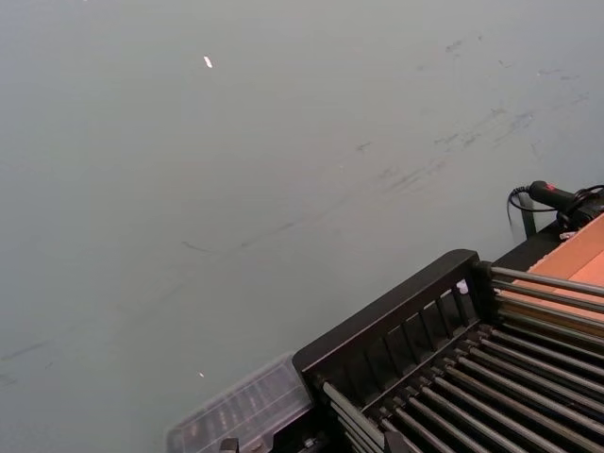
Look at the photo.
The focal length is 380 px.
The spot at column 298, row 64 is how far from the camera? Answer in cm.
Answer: Approx. 40.7 cm
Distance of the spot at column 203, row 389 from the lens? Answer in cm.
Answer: Approx. 47.6 cm
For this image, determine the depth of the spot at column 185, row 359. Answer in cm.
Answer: Approx. 46.0 cm
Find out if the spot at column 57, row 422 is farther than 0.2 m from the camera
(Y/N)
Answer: Y
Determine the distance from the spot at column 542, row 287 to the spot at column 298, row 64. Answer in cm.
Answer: Approx. 33.9 cm
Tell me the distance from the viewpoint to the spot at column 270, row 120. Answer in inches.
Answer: Approx. 16.5 in
